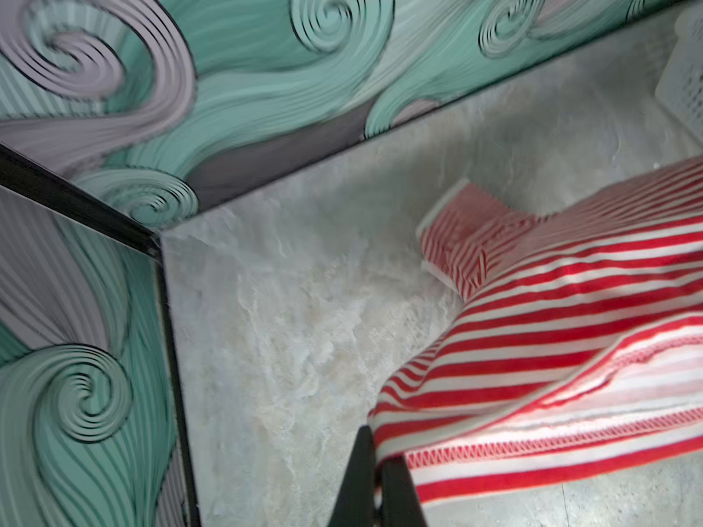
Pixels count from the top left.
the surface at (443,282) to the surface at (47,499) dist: 49.3cm
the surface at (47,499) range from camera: 30.9cm
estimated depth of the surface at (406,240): 46.9cm
